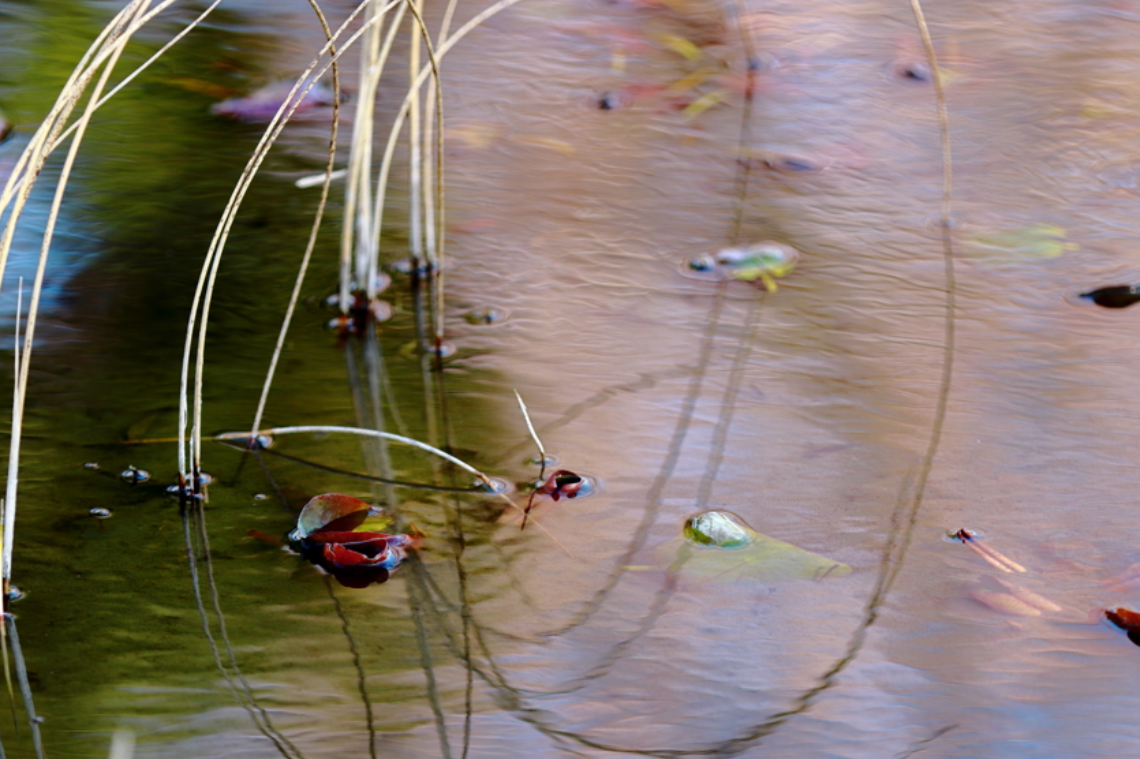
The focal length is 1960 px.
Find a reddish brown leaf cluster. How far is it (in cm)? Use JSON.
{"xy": [346, 542], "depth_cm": 95.8}
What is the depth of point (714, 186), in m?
1.39
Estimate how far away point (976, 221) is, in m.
1.33
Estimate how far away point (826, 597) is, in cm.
94.7
